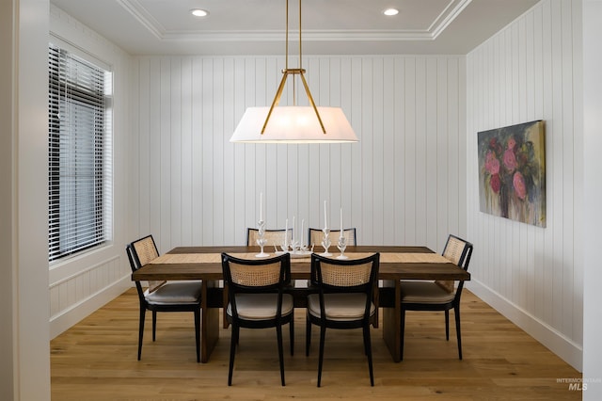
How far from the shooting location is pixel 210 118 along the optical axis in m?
5.34

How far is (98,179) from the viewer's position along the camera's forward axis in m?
4.69

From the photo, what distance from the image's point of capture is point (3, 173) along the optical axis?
5.64 ft

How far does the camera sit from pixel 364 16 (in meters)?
4.21

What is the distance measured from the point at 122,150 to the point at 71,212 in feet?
3.90

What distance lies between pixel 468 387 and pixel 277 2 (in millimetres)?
3248

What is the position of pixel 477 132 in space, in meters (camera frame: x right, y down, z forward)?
(1.91, -0.74, 5.00)

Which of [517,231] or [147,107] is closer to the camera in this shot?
[517,231]

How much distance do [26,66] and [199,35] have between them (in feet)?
10.3

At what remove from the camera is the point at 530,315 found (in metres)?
3.82

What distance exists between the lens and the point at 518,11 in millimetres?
3865

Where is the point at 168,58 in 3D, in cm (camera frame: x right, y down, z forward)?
(-153, -163, 532)

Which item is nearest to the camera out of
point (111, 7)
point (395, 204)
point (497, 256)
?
point (111, 7)

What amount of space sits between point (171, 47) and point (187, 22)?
26.3 inches

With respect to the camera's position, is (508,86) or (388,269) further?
(508,86)

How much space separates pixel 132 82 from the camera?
5.32m

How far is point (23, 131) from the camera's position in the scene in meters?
1.78

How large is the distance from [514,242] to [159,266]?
119 inches

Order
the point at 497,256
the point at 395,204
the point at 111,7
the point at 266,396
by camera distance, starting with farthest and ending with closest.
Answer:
the point at 395,204 > the point at 497,256 > the point at 111,7 > the point at 266,396

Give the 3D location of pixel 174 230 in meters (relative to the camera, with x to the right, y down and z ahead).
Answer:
(-1.48, 0.35, 5.40)

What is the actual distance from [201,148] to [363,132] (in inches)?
74.3

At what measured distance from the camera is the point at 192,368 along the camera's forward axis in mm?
3176

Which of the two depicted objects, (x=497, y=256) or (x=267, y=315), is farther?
(x=497, y=256)
